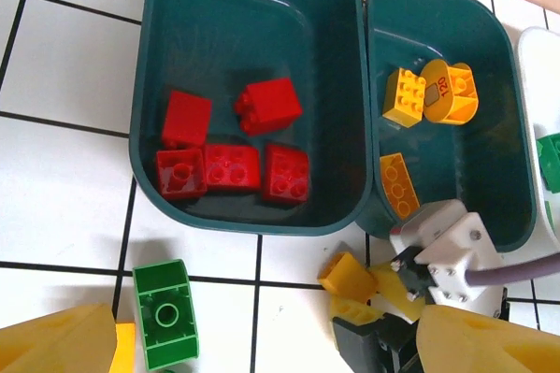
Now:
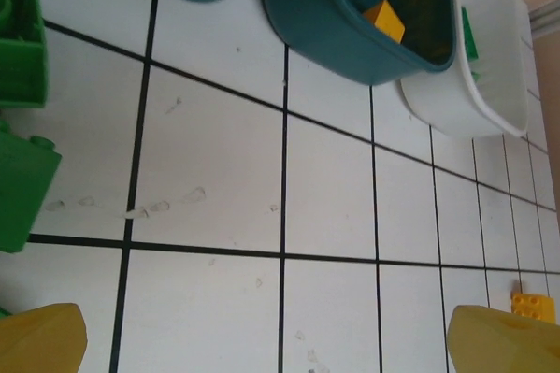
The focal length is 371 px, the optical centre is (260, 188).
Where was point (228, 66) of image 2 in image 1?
[317, 267]
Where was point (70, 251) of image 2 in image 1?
out of view
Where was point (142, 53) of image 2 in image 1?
[253, 279]
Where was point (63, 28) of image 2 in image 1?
[202, 278]
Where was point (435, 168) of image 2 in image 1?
[537, 303]
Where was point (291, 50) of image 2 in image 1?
[371, 233]
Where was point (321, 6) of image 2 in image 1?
[388, 227]
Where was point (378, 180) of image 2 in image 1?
hidden
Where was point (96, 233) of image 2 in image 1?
out of view
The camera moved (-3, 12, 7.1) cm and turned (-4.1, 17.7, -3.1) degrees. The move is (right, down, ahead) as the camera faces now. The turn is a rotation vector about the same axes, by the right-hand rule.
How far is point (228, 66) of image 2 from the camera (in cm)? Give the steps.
In image 1: (317, 267)
Lens distortion: small
Corrected for the turn = (317, 267) rotated by (4.1, -17.7, 3.1) degrees = (198, 239)
Disparity in y = 239 - 66 = 173 px
Pixels from centre = 239 - 188 = 51 px
Depth = (focal length * move down - pixels from centre * move ahead) / disparity = (371 * 12 - 51 * 7.1) / 173 = (4452 - 362.1) / 173 = 4089.9 / 173 = 23.6 cm
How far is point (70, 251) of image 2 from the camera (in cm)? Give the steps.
In image 1: out of view, so can't triangulate
Depth: about 16.4 cm
